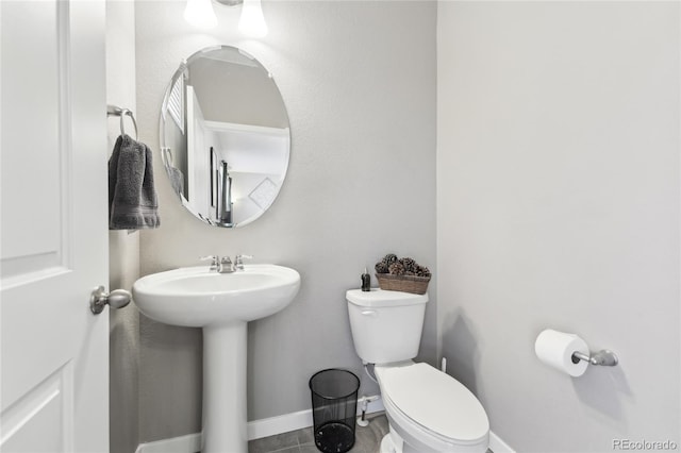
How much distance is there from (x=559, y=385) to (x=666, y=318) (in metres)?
0.45

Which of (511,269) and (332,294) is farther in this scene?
(332,294)

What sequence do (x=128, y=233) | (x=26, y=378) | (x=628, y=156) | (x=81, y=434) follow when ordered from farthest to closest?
(x=128, y=233)
(x=628, y=156)
(x=81, y=434)
(x=26, y=378)

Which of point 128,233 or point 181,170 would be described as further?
point 181,170

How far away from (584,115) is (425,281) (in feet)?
2.96

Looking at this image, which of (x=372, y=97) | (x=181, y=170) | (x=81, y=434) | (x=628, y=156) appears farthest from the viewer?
(x=372, y=97)

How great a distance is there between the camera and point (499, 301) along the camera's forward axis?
1493mm

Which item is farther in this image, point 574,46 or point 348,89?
point 348,89

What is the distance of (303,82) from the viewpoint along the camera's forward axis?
166 cm

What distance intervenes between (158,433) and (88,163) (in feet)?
4.38

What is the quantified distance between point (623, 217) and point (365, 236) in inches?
41.6

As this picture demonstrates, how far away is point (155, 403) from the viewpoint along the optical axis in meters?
1.46

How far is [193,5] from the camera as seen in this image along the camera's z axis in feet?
4.71

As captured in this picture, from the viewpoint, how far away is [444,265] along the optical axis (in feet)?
6.15

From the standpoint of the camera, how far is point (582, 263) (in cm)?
115

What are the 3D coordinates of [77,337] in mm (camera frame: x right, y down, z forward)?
(-504, 213, 638)

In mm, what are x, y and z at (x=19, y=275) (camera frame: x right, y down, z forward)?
(-476, 73, 494)

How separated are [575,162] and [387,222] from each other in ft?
2.91

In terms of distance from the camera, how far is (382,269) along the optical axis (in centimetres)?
171

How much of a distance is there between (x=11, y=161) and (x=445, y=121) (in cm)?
180

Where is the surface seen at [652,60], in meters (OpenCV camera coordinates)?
(0.90, -0.48, 0.97)

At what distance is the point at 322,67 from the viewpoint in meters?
1.69

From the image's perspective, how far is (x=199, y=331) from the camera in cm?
151
